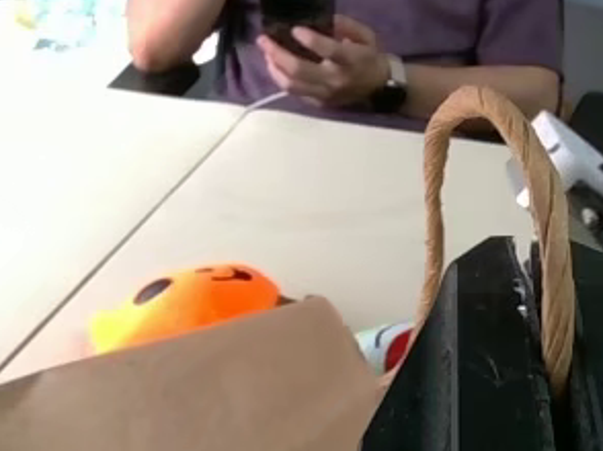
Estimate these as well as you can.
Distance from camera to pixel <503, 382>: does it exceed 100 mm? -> no
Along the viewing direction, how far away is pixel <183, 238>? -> 505 mm
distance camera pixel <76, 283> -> 459 mm
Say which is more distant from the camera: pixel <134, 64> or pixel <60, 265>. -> pixel <134, 64>
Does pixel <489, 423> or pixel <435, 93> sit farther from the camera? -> pixel <435, 93>
